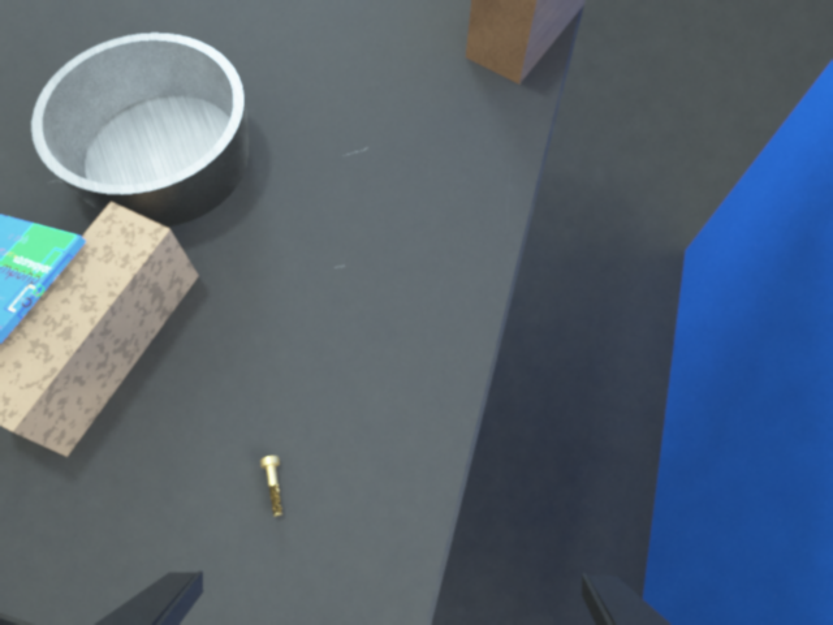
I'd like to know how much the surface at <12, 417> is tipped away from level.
1 deg
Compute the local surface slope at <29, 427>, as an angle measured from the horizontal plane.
90 deg
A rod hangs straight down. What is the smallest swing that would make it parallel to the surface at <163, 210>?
9 deg
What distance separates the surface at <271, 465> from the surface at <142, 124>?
20.3 cm
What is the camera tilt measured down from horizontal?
65 deg
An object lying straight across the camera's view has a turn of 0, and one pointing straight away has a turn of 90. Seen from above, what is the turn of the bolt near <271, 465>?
76 deg
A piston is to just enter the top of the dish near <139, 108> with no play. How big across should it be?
9.0 cm
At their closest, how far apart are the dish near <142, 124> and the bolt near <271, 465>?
12.8 cm
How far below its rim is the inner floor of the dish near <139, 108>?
3.4 cm
